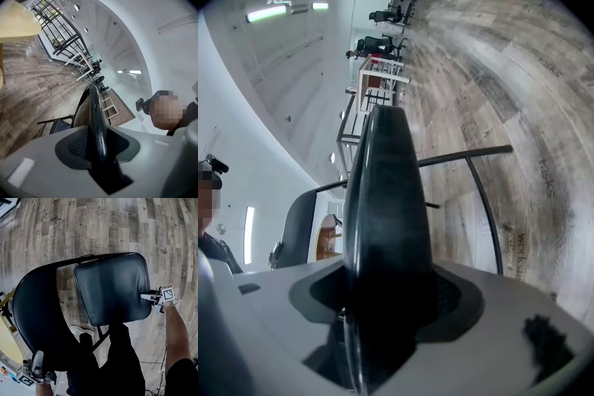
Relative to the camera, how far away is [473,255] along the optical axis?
380 mm

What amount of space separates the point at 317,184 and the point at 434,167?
4.585 m

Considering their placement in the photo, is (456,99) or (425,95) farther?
(425,95)

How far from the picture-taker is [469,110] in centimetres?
42.0

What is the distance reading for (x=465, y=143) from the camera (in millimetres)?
468

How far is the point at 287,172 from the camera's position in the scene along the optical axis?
103.34 inches

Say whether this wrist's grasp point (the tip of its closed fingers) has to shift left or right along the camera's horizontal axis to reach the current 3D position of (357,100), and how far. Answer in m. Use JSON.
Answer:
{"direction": "left", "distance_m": 0.588}

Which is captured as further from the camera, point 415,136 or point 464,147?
point 415,136

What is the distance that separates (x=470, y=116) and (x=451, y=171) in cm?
27.6

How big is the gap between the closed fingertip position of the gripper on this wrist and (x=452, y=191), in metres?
0.537

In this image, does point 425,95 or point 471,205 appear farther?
point 425,95

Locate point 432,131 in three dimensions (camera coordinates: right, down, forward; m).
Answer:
(0.263, -0.470, 0.741)

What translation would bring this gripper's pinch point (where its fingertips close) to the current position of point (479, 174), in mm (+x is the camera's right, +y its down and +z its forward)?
(343, -147, 295)

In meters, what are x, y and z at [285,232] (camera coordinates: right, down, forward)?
(-0.450, 0.142, 0.349)

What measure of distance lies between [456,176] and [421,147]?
49.5 centimetres

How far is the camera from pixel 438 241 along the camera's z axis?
604mm

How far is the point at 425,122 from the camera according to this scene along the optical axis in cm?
84.2

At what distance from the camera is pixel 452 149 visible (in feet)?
1.809

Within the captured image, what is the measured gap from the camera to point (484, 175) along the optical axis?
0.379m

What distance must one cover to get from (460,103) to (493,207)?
536mm

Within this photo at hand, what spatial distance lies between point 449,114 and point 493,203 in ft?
1.796

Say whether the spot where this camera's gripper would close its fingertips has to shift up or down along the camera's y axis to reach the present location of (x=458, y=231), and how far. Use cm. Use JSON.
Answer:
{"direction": "down", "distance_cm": 9.6}

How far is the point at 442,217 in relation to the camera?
1.993ft

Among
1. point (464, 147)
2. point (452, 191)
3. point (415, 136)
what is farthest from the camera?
point (415, 136)

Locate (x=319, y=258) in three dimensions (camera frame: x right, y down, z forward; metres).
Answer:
(-0.492, 0.393, 0.615)

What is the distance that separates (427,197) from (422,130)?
1.889 ft

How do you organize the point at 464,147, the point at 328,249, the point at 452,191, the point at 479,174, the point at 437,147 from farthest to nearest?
the point at 328,249 > the point at 437,147 > the point at 452,191 > the point at 464,147 > the point at 479,174
